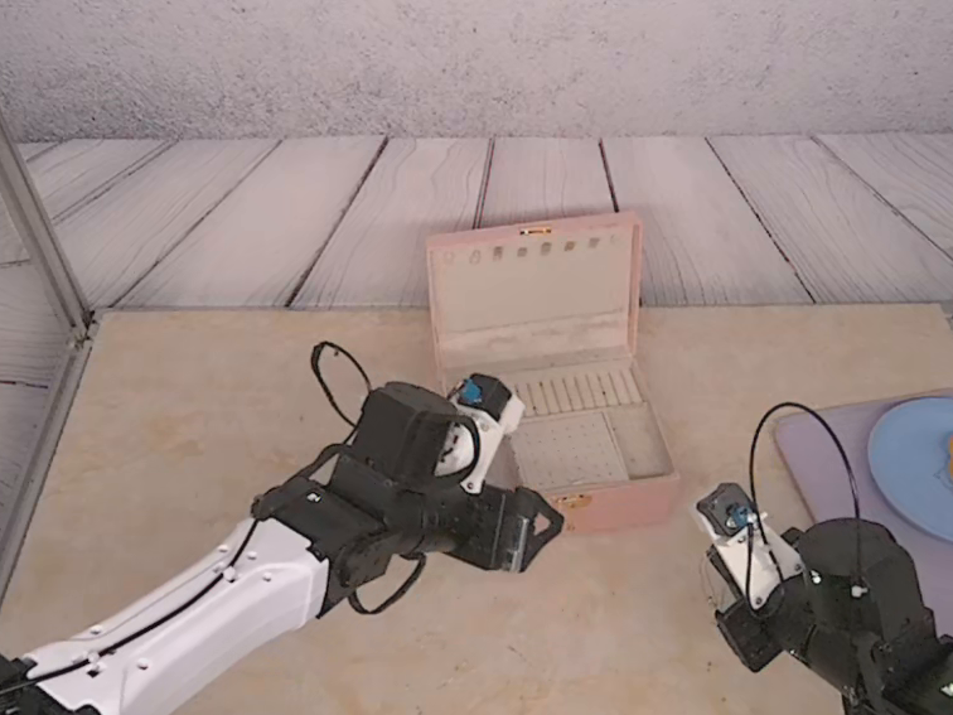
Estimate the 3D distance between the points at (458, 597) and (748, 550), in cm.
38.3
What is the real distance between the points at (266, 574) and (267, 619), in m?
0.03
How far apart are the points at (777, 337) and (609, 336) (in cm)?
27.0
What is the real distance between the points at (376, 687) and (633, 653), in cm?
25.2
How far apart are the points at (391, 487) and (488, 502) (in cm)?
11.4
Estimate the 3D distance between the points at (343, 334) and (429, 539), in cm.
55.9
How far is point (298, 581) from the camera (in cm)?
56.6
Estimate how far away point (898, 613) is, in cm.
59.8
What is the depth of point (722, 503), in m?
0.69
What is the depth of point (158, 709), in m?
0.49
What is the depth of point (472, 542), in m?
0.74
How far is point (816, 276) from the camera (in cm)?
123.6
